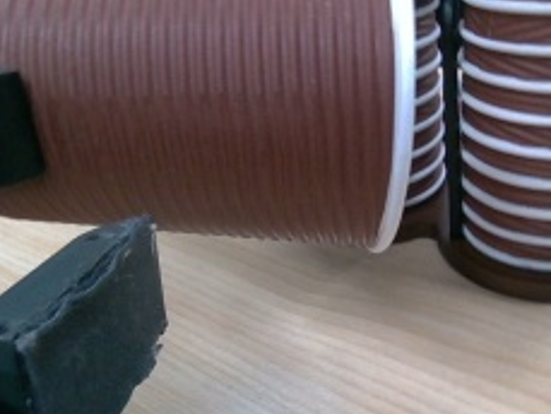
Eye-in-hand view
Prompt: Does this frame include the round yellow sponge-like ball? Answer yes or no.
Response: No

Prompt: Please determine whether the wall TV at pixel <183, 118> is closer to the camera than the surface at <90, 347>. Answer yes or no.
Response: No wall TV in this image

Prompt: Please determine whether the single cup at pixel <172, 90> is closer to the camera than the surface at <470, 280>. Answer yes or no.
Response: Yes

